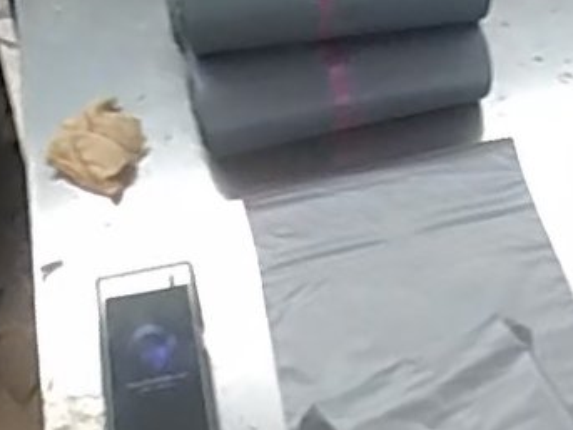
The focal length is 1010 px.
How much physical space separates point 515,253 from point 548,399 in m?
0.182

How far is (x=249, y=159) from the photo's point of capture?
0.836 meters

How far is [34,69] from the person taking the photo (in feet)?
3.011

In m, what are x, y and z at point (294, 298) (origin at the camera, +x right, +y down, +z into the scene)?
(0.006, 0.063, 0.761)

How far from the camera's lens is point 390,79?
81.4 cm

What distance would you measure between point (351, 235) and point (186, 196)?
14.2 cm

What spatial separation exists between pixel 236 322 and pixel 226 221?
9.3 centimetres

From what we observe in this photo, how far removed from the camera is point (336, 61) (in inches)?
31.77

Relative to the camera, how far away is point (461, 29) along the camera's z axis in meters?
0.803

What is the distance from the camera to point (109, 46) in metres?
0.918

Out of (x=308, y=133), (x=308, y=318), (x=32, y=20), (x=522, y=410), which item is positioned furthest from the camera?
(x=32, y=20)

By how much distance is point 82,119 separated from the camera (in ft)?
2.814

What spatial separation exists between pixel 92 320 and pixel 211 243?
10.7 centimetres

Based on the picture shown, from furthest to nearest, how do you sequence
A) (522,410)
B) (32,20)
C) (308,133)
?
(32,20), (308,133), (522,410)

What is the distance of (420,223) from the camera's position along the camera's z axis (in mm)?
783

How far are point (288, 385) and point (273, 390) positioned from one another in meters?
0.011

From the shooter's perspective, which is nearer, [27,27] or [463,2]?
[463,2]

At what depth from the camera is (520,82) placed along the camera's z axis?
0.856m

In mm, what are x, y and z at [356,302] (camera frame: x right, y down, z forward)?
(53, 65, 754)

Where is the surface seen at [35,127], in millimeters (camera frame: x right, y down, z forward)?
(-216, -75, 887)

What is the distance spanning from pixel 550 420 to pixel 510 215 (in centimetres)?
22.7

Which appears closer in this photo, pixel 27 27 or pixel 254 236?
pixel 254 236

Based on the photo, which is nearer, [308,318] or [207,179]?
[308,318]
